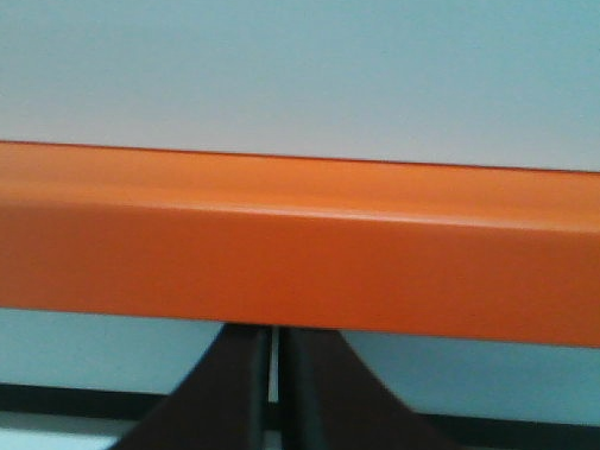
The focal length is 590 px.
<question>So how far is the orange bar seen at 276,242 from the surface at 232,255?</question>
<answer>Estimated: 0.8 centimetres.</answer>
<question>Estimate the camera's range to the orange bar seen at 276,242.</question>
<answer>The depth is 10.3 centimetres.</answer>
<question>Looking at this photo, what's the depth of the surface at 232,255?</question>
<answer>10.4 centimetres from the camera.</answer>
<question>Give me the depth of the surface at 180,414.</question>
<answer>About 7.5 centimetres.</answer>
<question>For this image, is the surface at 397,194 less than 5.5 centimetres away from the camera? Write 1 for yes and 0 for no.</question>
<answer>0</answer>
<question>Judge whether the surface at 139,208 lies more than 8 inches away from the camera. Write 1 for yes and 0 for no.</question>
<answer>0</answer>
